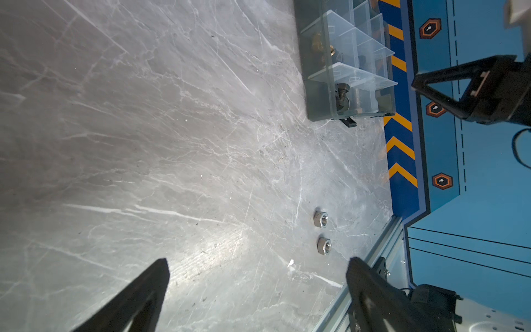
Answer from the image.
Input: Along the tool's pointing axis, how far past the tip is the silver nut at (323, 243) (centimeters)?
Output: 15.3 cm or so.
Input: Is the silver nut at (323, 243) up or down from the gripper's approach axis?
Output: Move down.
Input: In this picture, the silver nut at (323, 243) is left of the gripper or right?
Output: Easy: right.
